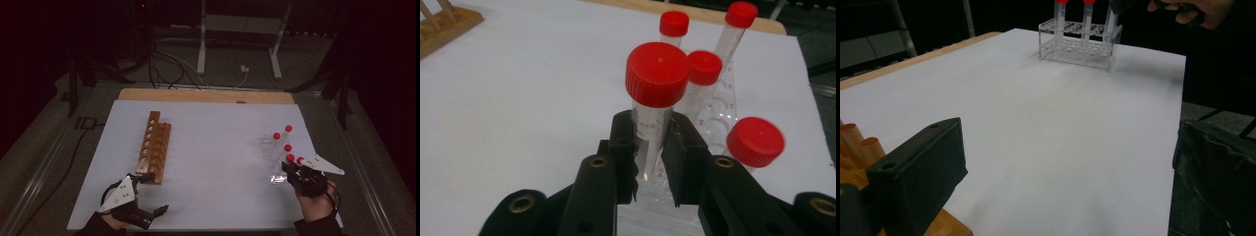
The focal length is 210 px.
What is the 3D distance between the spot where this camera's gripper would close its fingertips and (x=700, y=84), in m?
0.045

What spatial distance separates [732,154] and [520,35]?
38.8 centimetres

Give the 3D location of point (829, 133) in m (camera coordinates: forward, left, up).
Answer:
(0.988, -0.944, -0.073)

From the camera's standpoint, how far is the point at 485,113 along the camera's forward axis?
259mm

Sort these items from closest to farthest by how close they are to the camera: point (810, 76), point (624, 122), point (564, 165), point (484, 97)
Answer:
point (624, 122) < point (564, 165) < point (484, 97) < point (810, 76)

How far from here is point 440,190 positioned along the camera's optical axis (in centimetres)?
20.1

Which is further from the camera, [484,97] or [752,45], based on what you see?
[752,45]

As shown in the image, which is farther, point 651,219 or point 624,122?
point 651,219

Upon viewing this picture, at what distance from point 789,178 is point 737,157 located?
0.555 feet

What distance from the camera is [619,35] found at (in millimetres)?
365

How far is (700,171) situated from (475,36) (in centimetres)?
43.0

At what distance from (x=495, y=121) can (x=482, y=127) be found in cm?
1.5

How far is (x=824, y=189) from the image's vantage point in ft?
0.672

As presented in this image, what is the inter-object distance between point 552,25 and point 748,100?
0.345 m

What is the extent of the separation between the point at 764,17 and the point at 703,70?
189.0 cm

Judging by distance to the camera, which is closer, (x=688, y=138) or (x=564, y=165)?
(x=688, y=138)

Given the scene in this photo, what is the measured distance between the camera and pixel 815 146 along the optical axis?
23.3 centimetres

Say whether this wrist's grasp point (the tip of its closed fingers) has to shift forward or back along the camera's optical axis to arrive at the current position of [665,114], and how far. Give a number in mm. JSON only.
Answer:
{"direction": "back", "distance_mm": 35}

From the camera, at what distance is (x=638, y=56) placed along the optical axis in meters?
0.068

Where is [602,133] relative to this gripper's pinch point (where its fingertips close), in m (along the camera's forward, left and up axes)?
(0.131, 0.038, -0.008)

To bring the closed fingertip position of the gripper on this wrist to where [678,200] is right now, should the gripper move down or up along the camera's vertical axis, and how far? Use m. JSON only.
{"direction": "down", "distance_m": 0.023}

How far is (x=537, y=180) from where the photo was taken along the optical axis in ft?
0.685

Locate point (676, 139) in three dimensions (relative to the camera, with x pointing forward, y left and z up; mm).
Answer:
(83, -19, -8)

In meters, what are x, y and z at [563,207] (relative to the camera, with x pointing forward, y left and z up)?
(0.065, 0.020, -0.027)

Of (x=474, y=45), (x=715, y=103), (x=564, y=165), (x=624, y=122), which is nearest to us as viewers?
(x=624, y=122)

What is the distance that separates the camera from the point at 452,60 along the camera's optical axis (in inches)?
12.62

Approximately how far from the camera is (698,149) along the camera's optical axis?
7.4 centimetres
